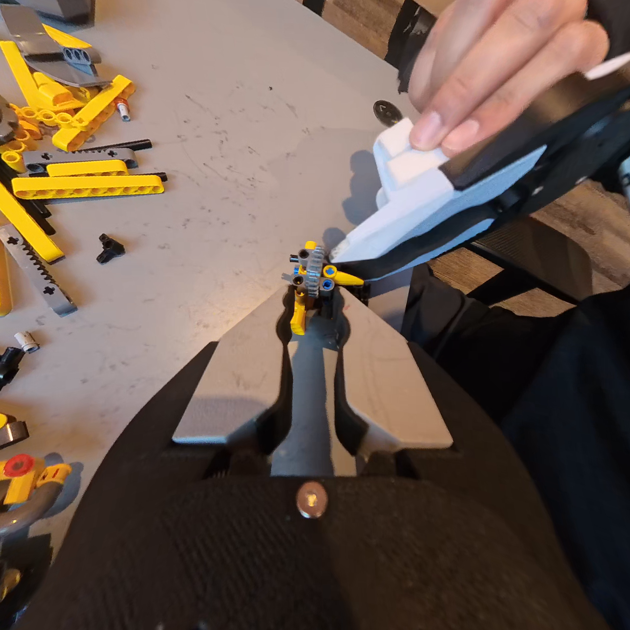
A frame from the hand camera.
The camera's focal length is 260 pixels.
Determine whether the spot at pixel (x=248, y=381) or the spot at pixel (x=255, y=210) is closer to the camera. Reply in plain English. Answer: Closer: the spot at pixel (x=248, y=381)
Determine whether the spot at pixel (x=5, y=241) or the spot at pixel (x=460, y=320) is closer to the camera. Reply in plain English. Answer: Closer: the spot at pixel (x=5, y=241)
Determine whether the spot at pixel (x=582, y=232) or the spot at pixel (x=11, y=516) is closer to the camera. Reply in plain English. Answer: Closer: the spot at pixel (x=11, y=516)
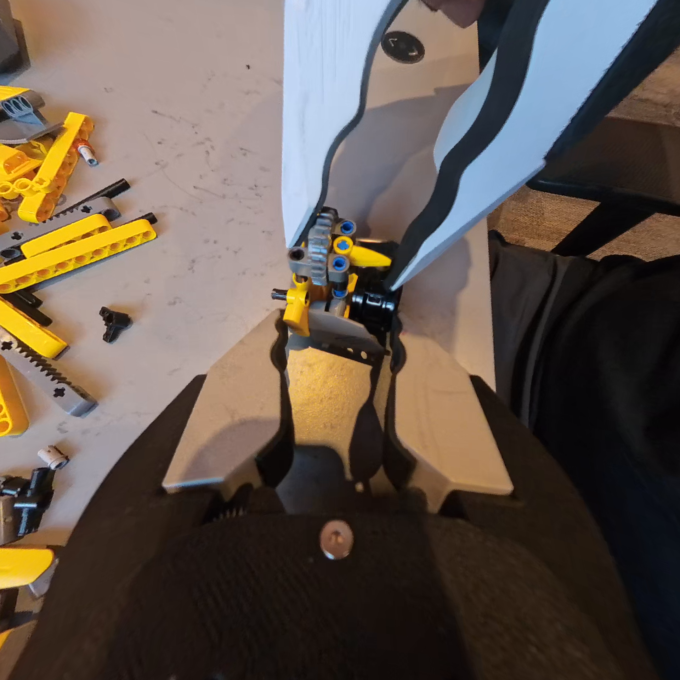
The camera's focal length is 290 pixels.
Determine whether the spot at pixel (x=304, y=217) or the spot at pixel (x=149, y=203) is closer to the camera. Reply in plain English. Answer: Closer: the spot at pixel (x=304, y=217)
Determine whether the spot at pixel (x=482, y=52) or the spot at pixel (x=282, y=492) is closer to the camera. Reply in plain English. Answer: Closer: the spot at pixel (x=282, y=492)
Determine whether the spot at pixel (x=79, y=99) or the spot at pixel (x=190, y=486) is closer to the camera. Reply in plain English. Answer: Closer: the spot at pixel (x=190, y=486)
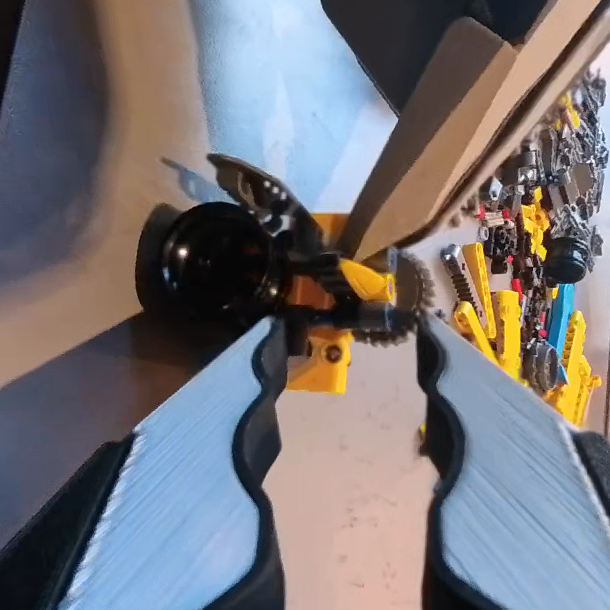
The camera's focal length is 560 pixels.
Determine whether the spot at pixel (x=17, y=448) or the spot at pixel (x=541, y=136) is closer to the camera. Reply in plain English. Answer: Closer: the spot at pixel (x=17, y=448)
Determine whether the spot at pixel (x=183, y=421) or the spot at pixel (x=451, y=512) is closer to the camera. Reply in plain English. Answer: Closer: the spot at pixel (x=451, y=512)
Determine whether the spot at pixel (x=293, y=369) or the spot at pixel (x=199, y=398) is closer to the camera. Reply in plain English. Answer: Closer: the spot at pixel (x=199, y=398)
